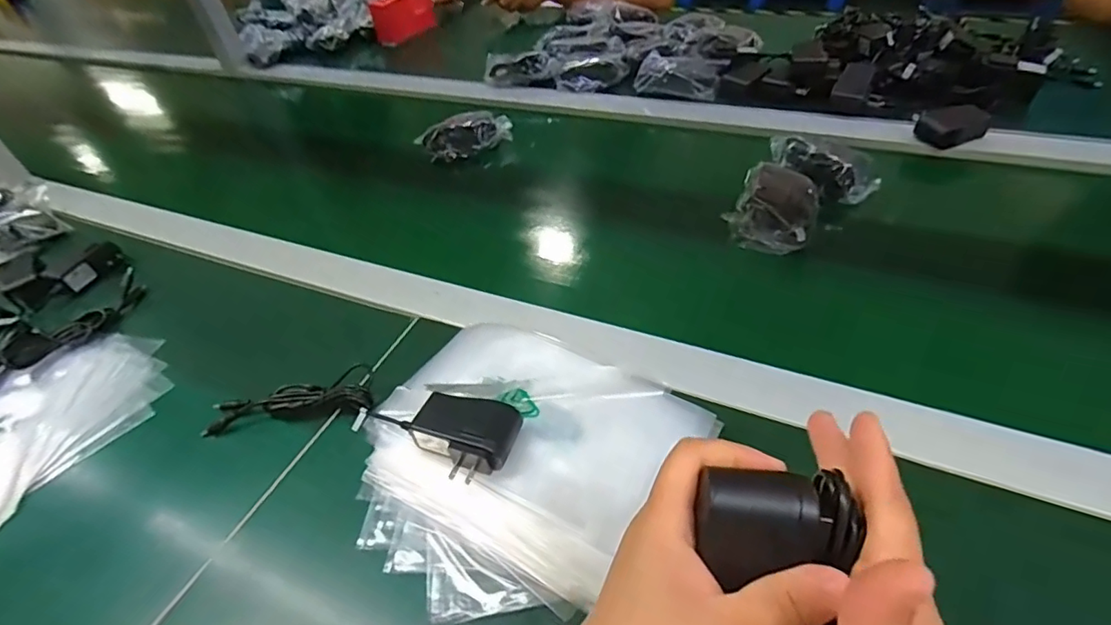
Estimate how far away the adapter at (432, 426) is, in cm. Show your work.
Opposite edges: (213, 406), (509, 450)
Actual size ≈ 23.7 cm
Size in the image = sqrt((509 - 213)^2 + (450 - 406)^2) = 299 px
Focal length ≈ 550 px
Depth = focal length * actual size / size in the image = 550 * 23.7 / 299 = 43.6 cm
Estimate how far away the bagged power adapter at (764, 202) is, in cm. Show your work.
Opposite edges: (787, 167), (755, 250)
Actual size ≈ 9.5 cm
Size in the image = sqrt((787 - 755)^2 + (250 - 167)^2) = 89 px
Depth = focal length * actual size / size in the image = 550 * 9.5 / 89 = 58.7 cm
